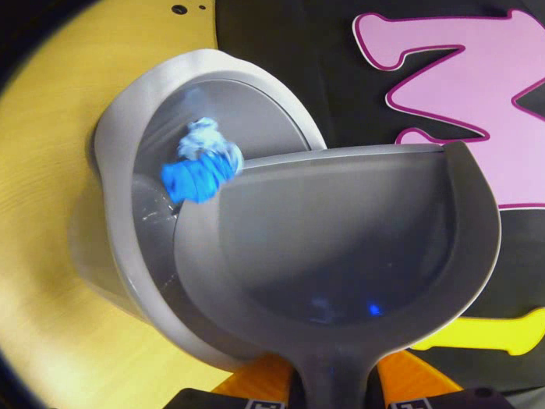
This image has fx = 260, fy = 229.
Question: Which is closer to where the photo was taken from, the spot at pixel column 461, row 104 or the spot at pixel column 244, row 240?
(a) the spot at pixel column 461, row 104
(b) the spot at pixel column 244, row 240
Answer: (b) the spot at pixel column 244, row 240

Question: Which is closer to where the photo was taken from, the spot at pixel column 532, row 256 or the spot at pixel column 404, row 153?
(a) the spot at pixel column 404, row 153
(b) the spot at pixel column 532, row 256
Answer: (a) the spot at pixel column 404, row 153

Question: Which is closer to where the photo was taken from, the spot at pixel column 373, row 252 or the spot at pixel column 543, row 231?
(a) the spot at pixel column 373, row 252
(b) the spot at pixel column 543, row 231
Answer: (a) the spot at pixel column 373, row 252

